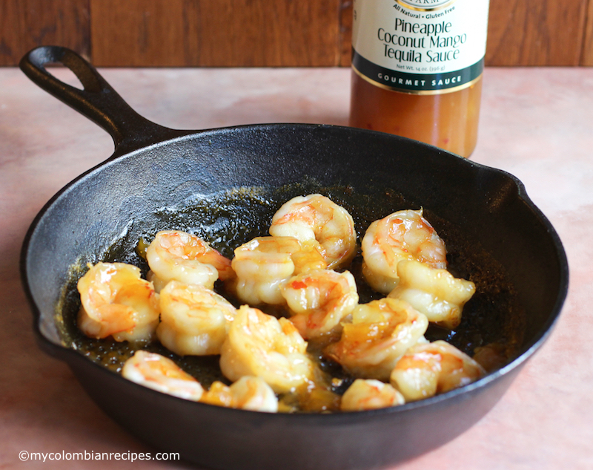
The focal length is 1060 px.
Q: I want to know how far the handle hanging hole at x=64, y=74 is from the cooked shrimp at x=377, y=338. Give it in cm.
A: 32.5 centimetres
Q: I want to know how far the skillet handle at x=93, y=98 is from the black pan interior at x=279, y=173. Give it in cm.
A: 9.1 centimetres
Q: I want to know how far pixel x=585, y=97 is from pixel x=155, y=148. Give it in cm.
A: 28.0 centimetres
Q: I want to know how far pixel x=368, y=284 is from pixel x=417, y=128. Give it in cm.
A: 10.2 centimetres
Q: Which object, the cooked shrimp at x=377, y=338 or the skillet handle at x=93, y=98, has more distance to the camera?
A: the skillet handle
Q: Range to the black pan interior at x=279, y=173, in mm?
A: 496 millimetres
